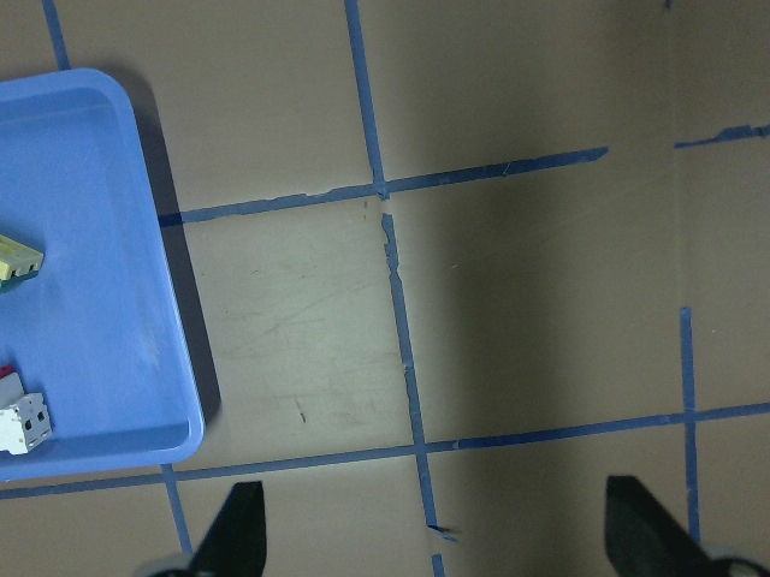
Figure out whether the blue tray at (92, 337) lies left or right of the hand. left
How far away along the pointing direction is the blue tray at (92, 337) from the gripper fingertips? about 33.8 cm
